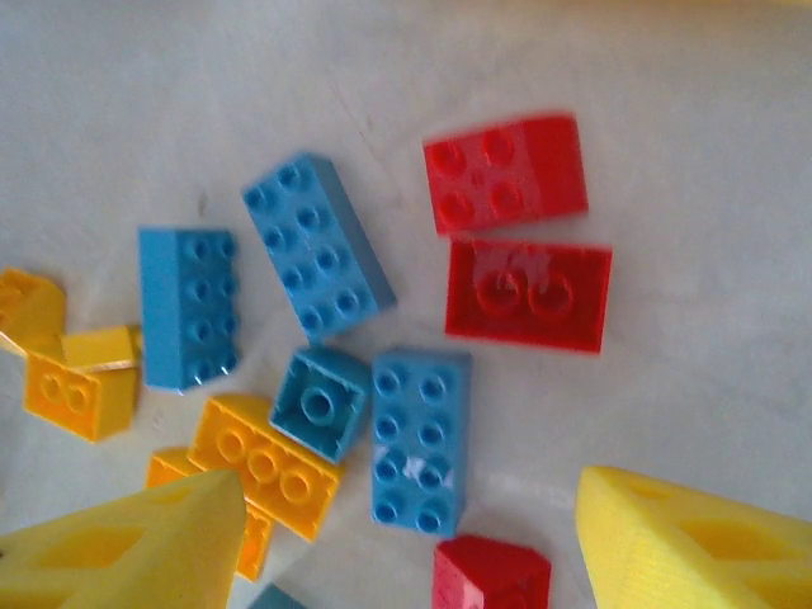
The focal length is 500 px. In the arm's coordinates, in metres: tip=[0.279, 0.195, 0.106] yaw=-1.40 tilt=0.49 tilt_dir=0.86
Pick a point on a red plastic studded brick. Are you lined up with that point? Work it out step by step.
Red plastic studded brick: at (537, 294)
Spot straight below the gripper: (489, 379)
Offset right in the picture: about 0.018 m
Offset up in the picture: about 0.032 m
Picture right, in the arm's axes = (cos(yaw), sin(yaw)) = (cos(-1.40), sin(-1.40)) = (0.170, -0.985)
Picture up, in the arm's axes = (-sin(yaw), cos(yaw)) = (0.985, 0.170)
Move = offset right * picture right + offset up * picture up = 0.018 * (0.170, -0.985) + 0.032 * (0.985, 0.170) = (0.035, -0.012) m
Goal = tip + move = (0.279, 0.195) + (0.035, -0.012) = (0.314, 0.183) m
Length of the move = sqrt(0.035^2 + (-0.012)^2) = 0.037 m
Lined up (within 0.02 m)? 0.037 >= 0.02, so no
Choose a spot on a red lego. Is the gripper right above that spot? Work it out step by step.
Red lego: at (480, 571)
Spot straight below the gripper: (489, 379)
Offset right in the picture: about -0.001 m
Offset up in the picture: about -0.064 m
Picture right, in the arm's axes = (cos(yaw), sin(yaw)) = (cos(-1.40), sin(-1.40)) = (0.170, -0.985)
Picture up, in the arm's axes = (-sin(yaw), cos(yaw)) = (0.985, 0.170)
Move = offset right * picture right + offset up * picture up = -0.001 * (0.170, -0.985) + (-0.064) * (0.985, 0.170) = (-0.063, -0.010) m
Goal = tip + move = (0.279, 0.195) + (-0.063, -0.010) = (0.216, 0.185) m
Length of the move = sqrt((-0.063)^2 + (-0.010)^2) = 0.064 m
Lined up (within 0.02 m)? 0.064 >= 0.02, so no
